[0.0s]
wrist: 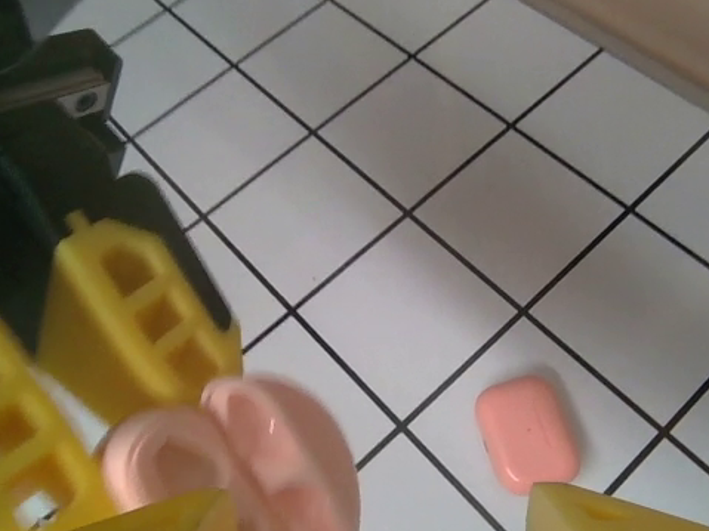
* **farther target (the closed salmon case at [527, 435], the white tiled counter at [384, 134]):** the white tiled counter
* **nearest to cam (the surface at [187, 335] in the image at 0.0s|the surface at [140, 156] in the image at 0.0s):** the surface at [187, 335] in the image at 0.0s
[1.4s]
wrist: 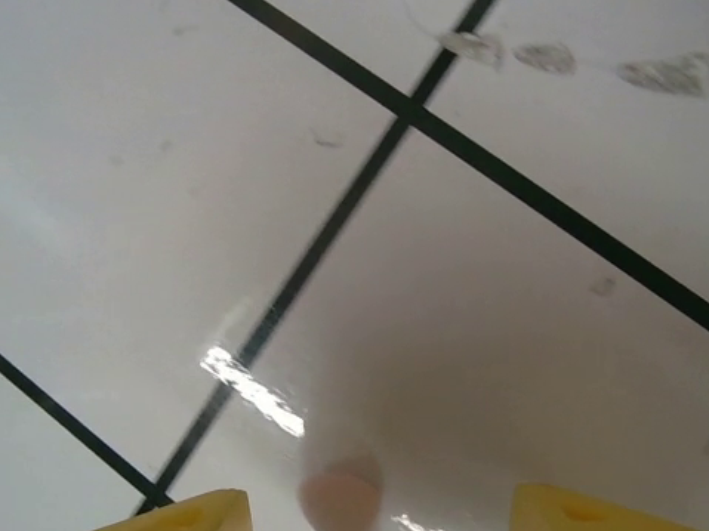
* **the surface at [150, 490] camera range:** 5.1 inches
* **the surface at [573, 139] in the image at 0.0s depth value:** 15.8 inches
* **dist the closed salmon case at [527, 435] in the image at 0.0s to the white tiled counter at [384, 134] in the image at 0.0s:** 9.2 inches
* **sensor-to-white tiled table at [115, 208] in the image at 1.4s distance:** 5.1 inches
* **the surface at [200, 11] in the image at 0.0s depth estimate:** 20.1 inches
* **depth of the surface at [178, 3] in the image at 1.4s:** 4.9 inches
